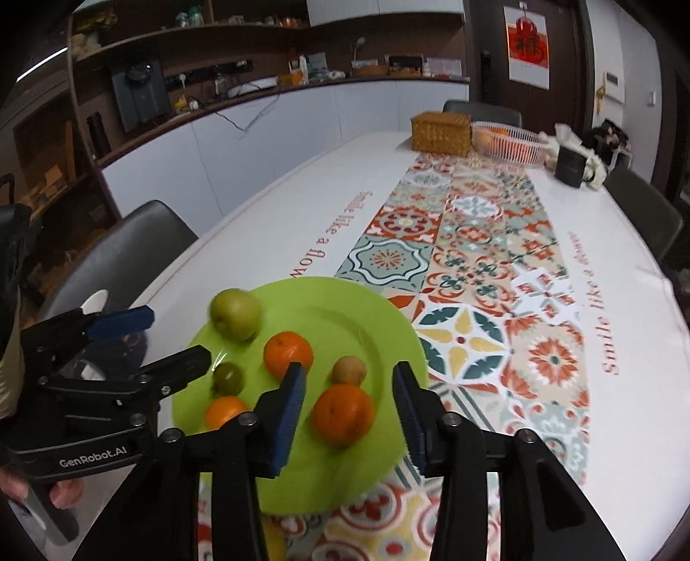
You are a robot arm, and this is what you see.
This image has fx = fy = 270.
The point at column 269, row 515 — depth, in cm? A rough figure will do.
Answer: about 14 cm
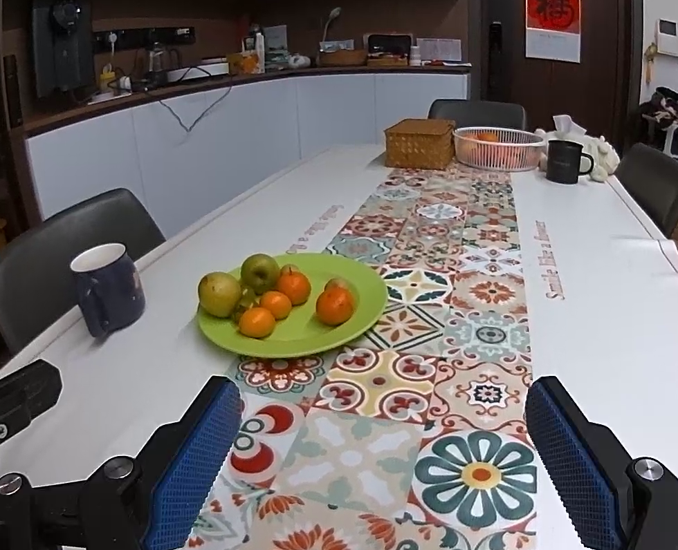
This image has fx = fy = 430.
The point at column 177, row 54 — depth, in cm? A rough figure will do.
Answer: about 164 cm
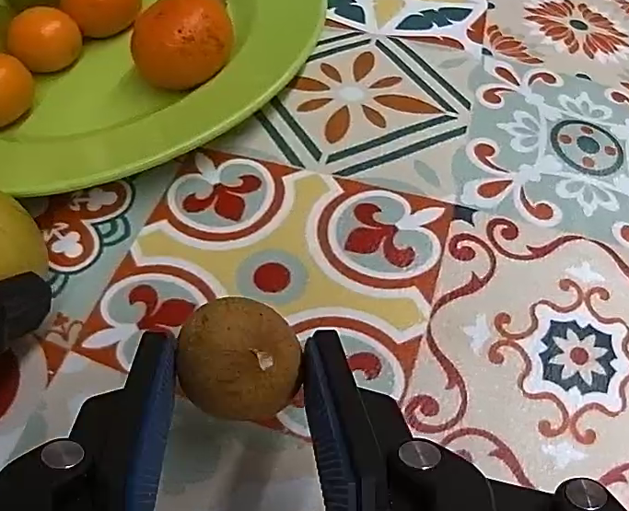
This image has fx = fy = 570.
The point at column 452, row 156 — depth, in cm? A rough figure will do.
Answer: about 21 cm
